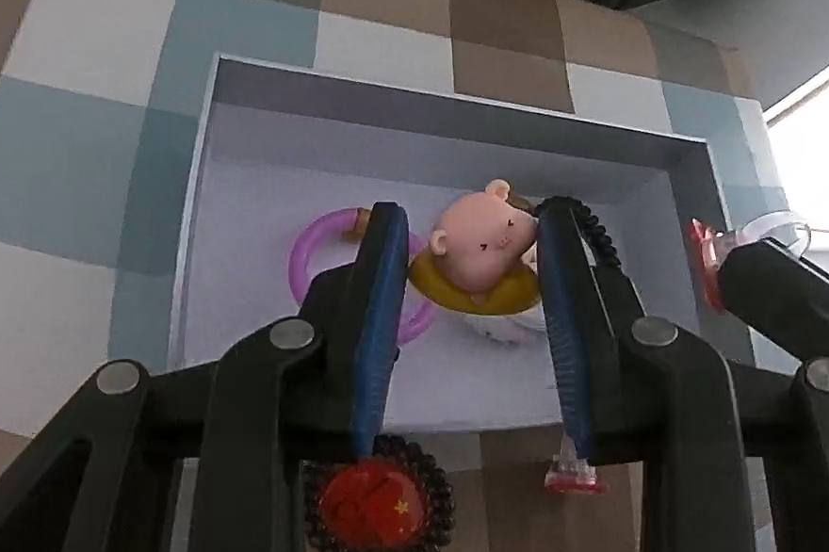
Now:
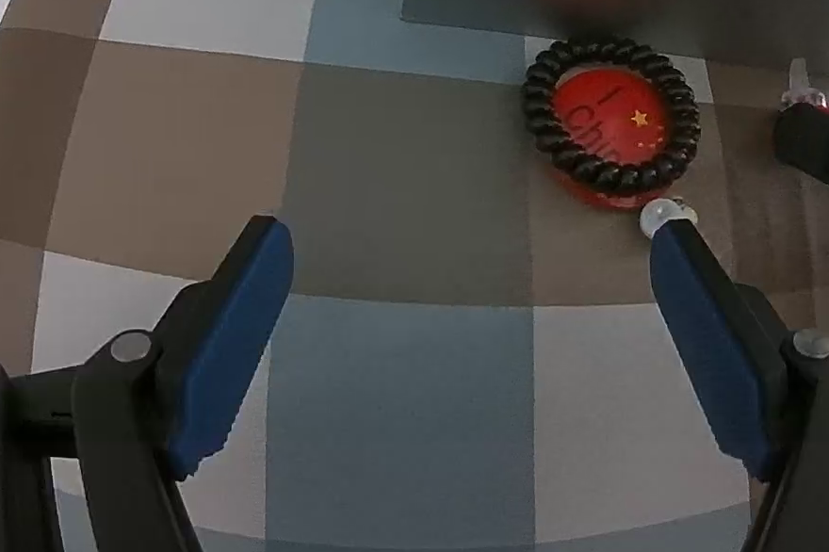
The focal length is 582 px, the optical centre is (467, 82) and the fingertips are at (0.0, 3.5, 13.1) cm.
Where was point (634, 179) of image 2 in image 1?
out of view
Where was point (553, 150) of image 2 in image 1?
[320, 548]
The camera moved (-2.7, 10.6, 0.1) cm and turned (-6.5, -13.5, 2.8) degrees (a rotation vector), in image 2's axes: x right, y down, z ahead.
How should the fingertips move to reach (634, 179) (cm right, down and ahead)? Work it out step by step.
In image 1: out of view, so can't triangulate
Depth by eye ≈ 14.3 cm
Right of the camera ≈ 4.3 cm
Down from the camera ≈ 2.5 cm
Offset = (right, down, depth) - fingertips = (4.3, 2.5, 14.3) - (0.0, 3.5, 13.1) = (4.3, -1.0, 1.2) cm
Between the fingers? maybe
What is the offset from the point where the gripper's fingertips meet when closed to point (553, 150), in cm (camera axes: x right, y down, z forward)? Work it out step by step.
In image 1: (320, 548)
Lens distortion: too large to triangulate
Depth by eye ≈ 14.8 cm
Right of the camera = (x - centre x) × depth / focal length = (553 - 467) × 14.8 / 582 = 2.2 cm
Down from the camera = (y - centre y) × depth / focal length = (150 - 82) × 14.8 / 582 = 1.7 cm
Offset = (right, down, depth) - fingertips = (2.2, 1.7, 14.8) - (0.0, 3.5, 13.1) = (2.2, -1.8, 1.7) cm
Between the fingers? no
